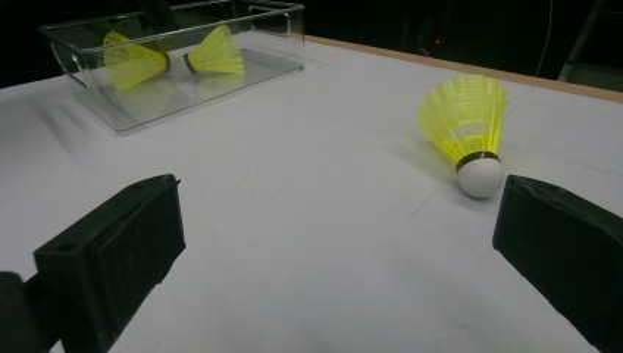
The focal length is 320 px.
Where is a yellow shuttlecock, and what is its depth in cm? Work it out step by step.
Position in the image: (459, 119)
Opposite edges: (458, 181), (462, 75)
Size in pixels = √((462 - 458)² + (181 - 75)²) = 106 px
Physical size ≈ 7.6 cm
Depth = focal length × physical size / size in pixels = 320 × 7.6 / 106 = 22.9 cm
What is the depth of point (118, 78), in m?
0.27
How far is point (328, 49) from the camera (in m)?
0.51
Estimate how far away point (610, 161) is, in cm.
24.2
